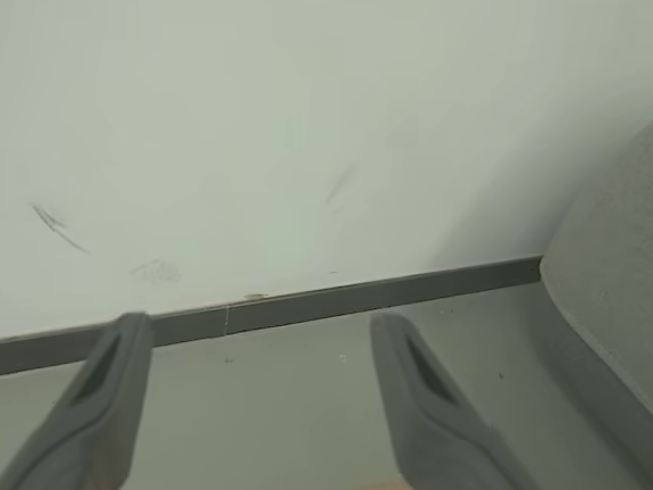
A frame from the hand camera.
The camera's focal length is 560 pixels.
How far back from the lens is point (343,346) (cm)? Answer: About 62.2cm.
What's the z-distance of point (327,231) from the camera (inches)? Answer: The depth is 23.1in.
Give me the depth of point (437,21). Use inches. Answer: Around 18.2in.
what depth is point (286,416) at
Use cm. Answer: That's 54.0cm.
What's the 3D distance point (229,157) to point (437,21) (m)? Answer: I get 0.204m.
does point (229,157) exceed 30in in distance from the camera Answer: no
